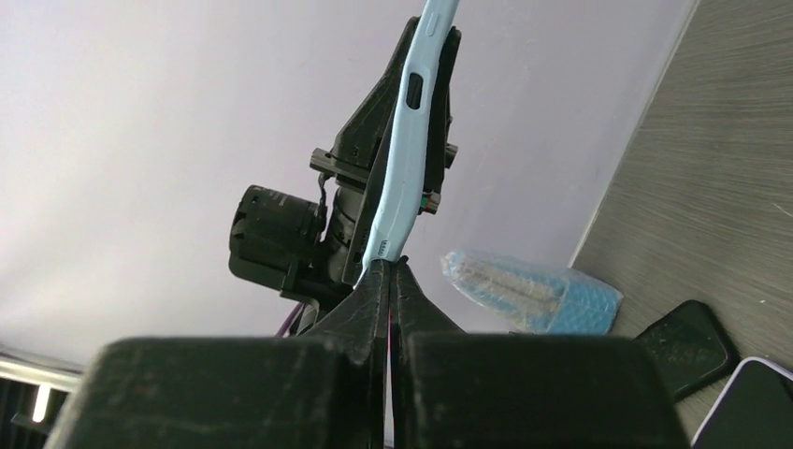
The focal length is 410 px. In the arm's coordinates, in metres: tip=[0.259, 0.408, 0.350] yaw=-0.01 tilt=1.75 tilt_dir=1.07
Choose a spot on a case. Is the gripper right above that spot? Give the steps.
Case: pixel (404, 159)
Spot straight below the gripper: right of the picture
Offset right in the picture ≈ 0.039 m (as if seen from straight overhead; perspective puts the point's pixel left of the landing spot)
Offset up in the picture ≈ 0.008 m
Picture right, in the arm's axes = (cos(yaw), sin(yaw)) = (cos(-0.01), sin(-0.01)) = (1.000, -0.010)
Picture up, in the arm's axes = (-sin(yaw), cos(yaw)) = (0.010, 1.000)
Move = offset right * picture right + offset up * picture up = 0.039 * (1.000, -0.010) + 0.008 * (0.010, 1.000) = (0.039, 0.008) m
New position = tip + move = (0.259, 0.408) + (0.039, 0.008) = (0.298, 0.416) m
Length of the move = sqrt(0.039^2 + 0.008^2) = 0.040 m
Lined up (within 0.02 m)? 0.040 >= 0.02, so no
